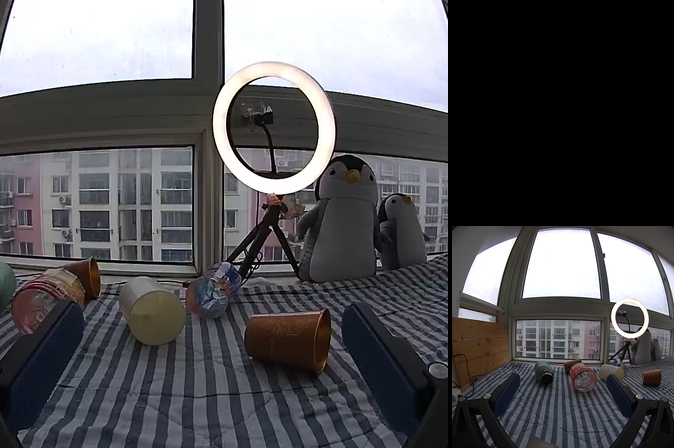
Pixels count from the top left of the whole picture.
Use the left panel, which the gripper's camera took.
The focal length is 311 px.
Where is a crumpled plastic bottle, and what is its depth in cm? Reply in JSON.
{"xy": [214, 295], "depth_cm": 44.6}
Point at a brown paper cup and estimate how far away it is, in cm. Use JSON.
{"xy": [287, 340], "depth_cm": 28.5}
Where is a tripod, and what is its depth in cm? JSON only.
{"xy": [266, 228], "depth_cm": 60.5}
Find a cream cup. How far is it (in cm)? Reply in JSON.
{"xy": [152, 319], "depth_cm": 35.3}
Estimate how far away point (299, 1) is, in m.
0.690
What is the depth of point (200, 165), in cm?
68.5
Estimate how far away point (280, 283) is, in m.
0.660
